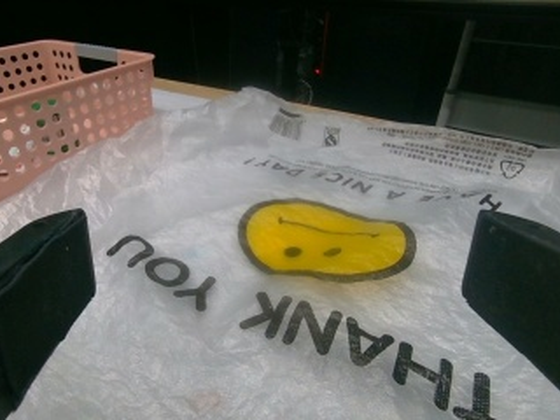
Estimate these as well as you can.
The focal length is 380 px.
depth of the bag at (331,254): 25cm
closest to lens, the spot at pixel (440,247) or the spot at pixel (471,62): The spot at pixel (440,247)
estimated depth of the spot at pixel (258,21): 156cm
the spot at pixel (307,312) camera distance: 21cm
